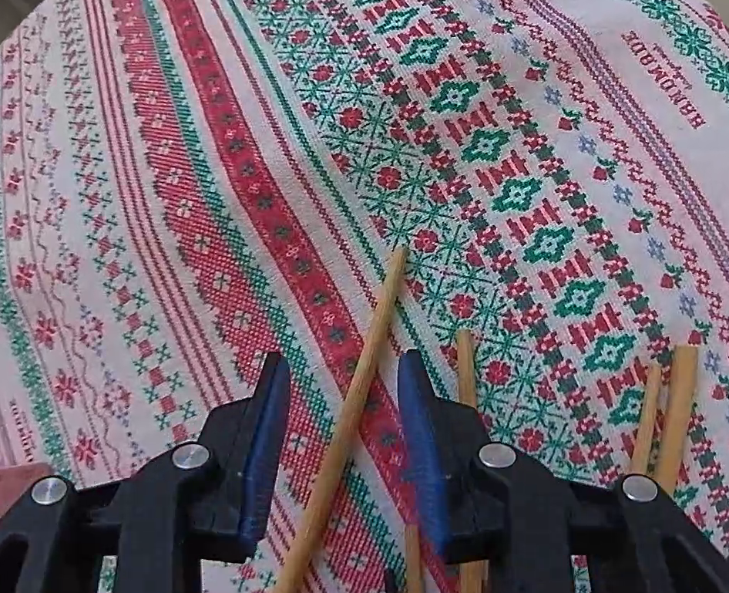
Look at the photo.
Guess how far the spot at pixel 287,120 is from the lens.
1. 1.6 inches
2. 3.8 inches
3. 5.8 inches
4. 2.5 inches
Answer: 3. 5.8 inches
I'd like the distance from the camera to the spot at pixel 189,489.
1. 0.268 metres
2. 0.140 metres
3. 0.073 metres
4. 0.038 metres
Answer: 3. 0.073 metres
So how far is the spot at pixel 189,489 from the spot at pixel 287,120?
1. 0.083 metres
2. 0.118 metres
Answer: 2. 0.118 metres
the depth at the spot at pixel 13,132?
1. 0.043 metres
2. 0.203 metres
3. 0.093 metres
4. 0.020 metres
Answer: 2. 0.203 metres
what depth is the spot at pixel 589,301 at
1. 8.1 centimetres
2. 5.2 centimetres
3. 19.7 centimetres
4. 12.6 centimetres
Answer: 4. 12.6 centimetres
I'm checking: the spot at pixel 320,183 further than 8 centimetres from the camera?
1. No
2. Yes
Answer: 2. Yes
